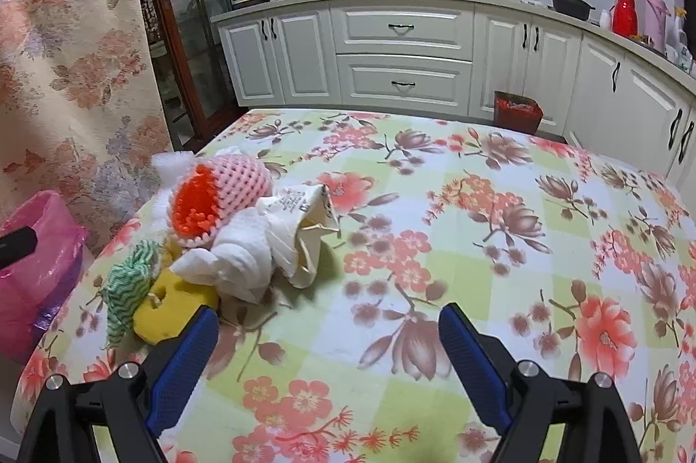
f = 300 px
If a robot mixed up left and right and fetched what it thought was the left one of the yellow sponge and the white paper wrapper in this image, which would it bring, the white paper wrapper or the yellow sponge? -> the white paper wrapper
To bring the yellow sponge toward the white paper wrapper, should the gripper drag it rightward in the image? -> yes
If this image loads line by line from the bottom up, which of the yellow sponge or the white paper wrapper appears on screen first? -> the yellow sponge
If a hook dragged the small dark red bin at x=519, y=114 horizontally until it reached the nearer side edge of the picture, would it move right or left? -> right
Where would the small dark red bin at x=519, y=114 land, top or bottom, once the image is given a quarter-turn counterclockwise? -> top
